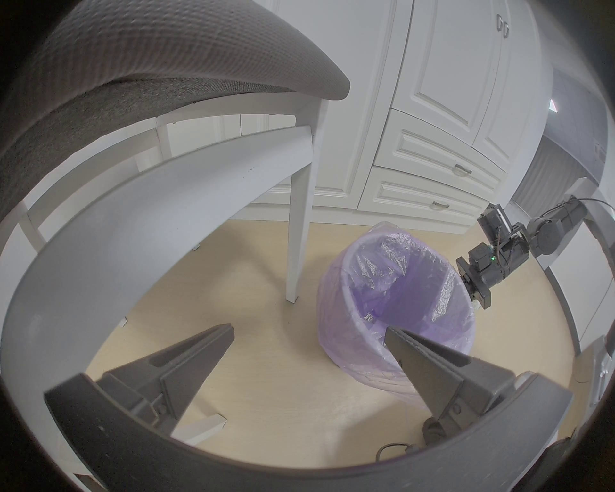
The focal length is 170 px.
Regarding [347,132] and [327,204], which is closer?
[347,132]

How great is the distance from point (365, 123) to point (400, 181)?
24.8cm

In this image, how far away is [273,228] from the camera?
1.989 ft

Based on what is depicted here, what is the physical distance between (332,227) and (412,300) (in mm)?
433

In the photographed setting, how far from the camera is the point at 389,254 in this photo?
0.856 ft

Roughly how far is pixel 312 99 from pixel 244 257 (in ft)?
1.504

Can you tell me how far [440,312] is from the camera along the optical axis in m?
0.213

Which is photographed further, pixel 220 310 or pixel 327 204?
pixel 327 204

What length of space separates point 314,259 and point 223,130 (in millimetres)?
470

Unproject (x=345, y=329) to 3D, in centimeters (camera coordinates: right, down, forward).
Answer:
(4.5, 9.4, 17.7)

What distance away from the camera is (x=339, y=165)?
48.0 centimetres

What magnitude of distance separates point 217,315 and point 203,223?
38.7 centimetres

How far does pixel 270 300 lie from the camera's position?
1.358ft

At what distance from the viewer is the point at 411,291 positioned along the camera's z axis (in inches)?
10.63

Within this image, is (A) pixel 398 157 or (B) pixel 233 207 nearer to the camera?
(B) pixel 233 207

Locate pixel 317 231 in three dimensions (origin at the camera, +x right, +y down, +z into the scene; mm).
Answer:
(41, -58, 624)

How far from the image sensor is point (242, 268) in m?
0.471

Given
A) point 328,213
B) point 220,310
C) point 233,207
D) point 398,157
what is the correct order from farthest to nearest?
point 328,213
point 398,157
point 220,310
point 233,207

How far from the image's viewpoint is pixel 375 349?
14.6cm

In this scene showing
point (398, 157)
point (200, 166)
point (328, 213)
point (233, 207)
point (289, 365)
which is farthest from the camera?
point (328, 213)

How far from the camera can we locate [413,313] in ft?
0.833

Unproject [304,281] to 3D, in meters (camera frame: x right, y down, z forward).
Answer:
(-0.007, 0.098, 0.471)

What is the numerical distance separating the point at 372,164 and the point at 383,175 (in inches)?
2.31
